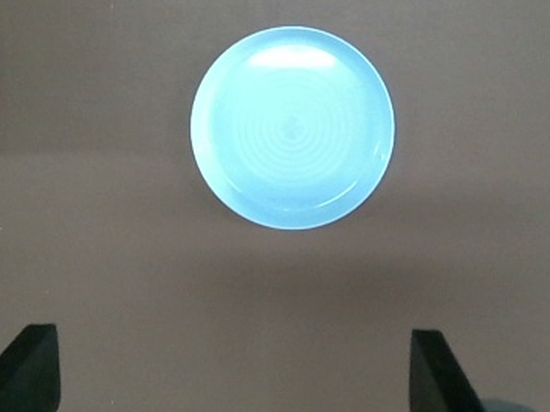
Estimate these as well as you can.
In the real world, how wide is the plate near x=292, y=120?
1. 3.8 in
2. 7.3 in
2. 7.3 in
